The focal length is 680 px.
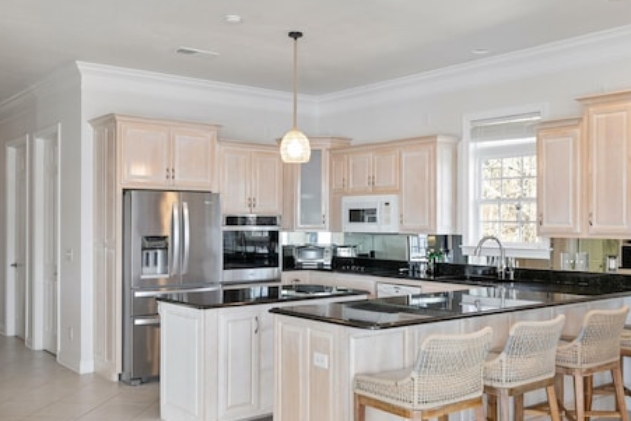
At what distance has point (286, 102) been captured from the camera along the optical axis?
25.4 ft

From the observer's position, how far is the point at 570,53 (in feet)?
18.1

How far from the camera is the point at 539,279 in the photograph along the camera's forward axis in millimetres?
5689

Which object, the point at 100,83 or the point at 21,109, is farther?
the point at 21,109

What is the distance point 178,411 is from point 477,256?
3085mm

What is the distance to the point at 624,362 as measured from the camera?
5.15m

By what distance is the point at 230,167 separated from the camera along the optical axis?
268 inches

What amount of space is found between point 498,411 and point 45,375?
14.2ft

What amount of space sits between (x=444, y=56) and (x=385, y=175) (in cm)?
135

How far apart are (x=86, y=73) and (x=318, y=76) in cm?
220

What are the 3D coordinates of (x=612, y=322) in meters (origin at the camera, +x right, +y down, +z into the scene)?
(1.79, 0.68, 4.06)

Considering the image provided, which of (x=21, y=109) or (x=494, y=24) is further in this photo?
(x=21, y=109)

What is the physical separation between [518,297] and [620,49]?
7.15 ft

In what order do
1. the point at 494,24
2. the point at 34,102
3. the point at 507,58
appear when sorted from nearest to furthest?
the point at 494,24
the point at 507,58
the point at 34,102

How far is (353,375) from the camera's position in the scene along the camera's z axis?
11.0 feet

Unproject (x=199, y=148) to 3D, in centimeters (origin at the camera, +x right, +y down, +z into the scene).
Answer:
(-109, -58, 642)

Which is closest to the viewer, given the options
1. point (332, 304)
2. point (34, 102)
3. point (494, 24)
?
point (332, 304)

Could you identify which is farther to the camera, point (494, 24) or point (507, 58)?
point (507, 58)

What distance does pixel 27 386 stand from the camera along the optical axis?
5830mm

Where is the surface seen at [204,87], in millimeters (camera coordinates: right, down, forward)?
(-1138, -1266, 7035)

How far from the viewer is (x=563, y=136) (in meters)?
5.23

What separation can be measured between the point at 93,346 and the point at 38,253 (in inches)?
61.8

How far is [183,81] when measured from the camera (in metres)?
6.87
